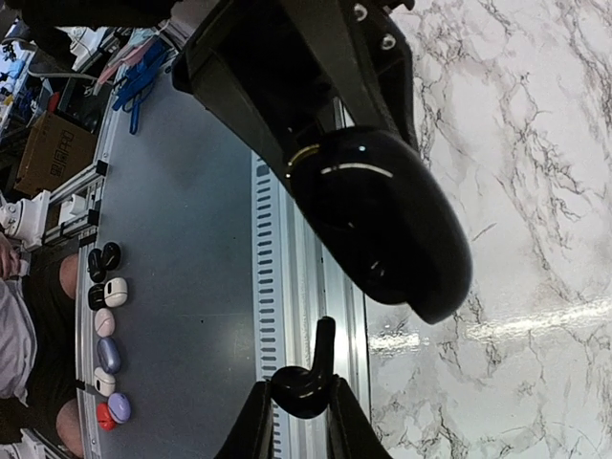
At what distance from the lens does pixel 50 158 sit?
1918mm

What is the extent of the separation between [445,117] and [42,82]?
3.167 meters

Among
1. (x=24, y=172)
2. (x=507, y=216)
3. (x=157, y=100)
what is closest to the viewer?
(x=507, y=216)

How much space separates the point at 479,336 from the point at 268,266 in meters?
0.232

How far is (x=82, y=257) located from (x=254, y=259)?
0.443 meters

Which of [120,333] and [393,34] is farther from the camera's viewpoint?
[120,333]

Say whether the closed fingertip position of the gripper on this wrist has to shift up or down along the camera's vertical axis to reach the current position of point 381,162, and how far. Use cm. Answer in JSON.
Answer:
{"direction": "up", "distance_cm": 6.5}

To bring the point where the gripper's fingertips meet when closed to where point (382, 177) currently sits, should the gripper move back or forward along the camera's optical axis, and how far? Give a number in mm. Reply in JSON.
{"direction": "back", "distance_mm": 31}

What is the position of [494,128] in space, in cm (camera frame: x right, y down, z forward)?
(20.1, -10.0, 28.5)

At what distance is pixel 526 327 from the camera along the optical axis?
0.232 metres

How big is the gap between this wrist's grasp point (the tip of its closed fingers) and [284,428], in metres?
0.271

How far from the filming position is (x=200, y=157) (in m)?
0.466

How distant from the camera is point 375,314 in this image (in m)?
0.299

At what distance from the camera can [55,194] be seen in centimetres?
68.9

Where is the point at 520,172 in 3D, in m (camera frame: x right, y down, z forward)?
(0.214, -0.052, 0.264)

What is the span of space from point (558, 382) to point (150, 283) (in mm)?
515

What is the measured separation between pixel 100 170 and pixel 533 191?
718 millimetres

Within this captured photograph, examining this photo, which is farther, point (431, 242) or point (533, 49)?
point (533, 49)

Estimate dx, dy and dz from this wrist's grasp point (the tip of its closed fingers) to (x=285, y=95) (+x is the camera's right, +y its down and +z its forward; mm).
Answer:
(-6, -102, 25)

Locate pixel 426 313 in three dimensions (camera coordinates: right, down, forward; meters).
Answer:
(0.029, 0.019, 0.068)

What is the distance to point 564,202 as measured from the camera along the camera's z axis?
0.780ft

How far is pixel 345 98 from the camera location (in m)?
0.085

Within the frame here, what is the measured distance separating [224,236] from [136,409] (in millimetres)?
313

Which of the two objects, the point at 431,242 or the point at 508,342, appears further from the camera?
the point at 508,342

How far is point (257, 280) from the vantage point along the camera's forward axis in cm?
36.8

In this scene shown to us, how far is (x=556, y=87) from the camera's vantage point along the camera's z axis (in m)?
0.258

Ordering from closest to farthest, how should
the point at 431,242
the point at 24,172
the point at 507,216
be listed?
the point at 431,242 → the point at 507,216 → the point at 24,172
